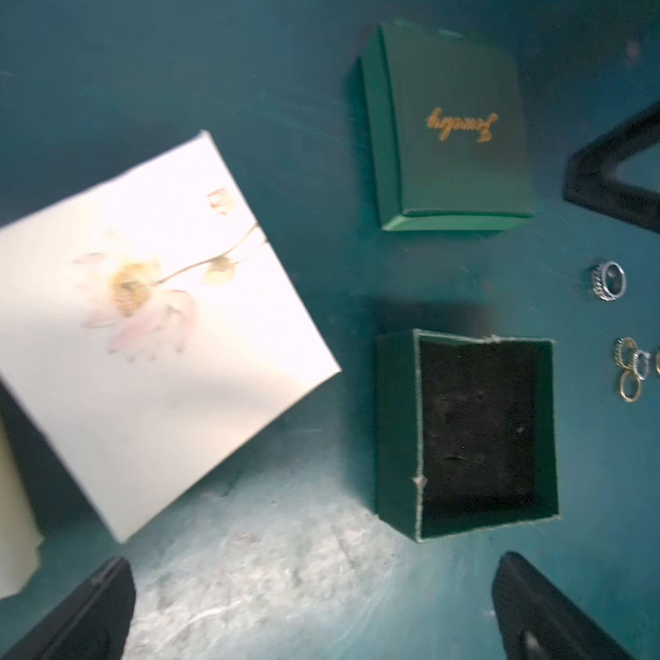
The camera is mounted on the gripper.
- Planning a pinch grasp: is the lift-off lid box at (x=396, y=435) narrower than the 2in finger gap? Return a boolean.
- false
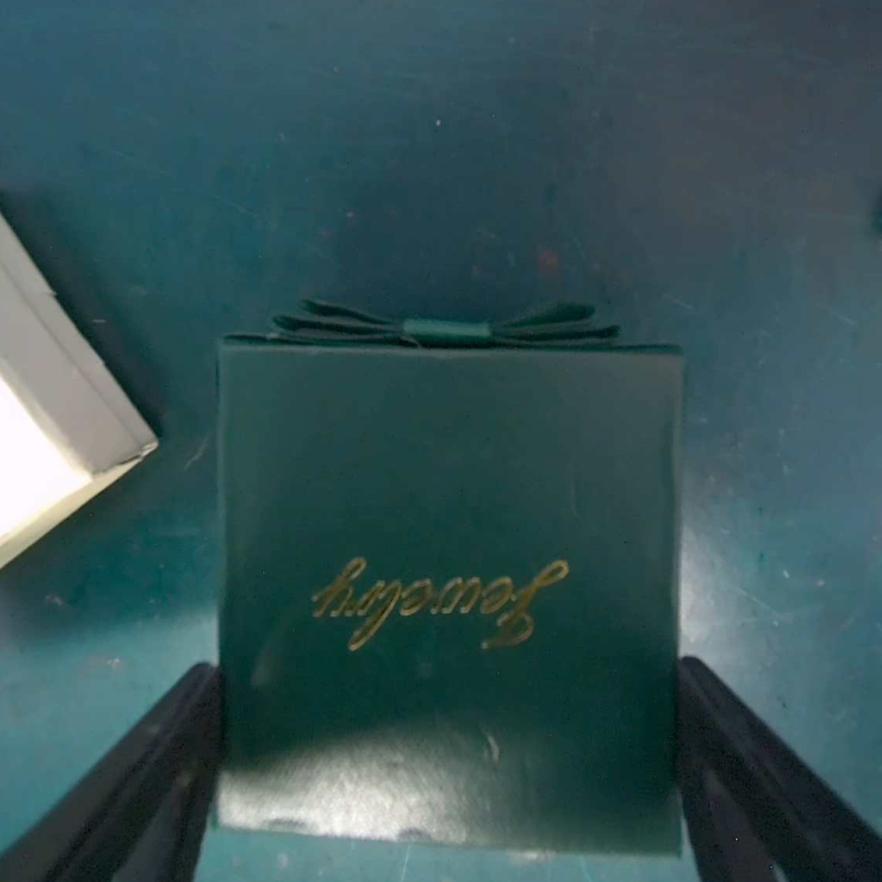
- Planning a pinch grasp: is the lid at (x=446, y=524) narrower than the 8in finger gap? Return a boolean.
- true
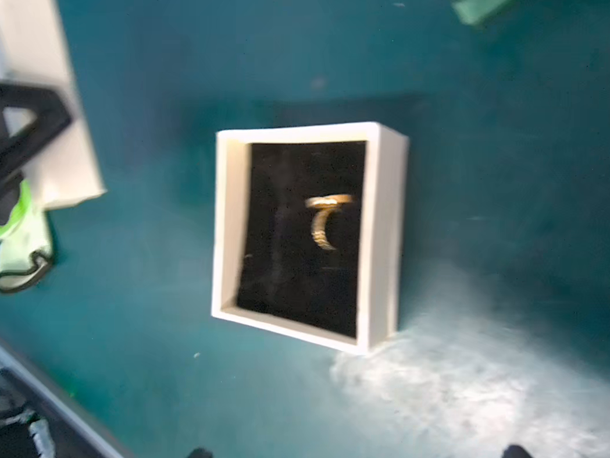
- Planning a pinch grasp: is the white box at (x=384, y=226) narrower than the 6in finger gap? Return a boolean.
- true
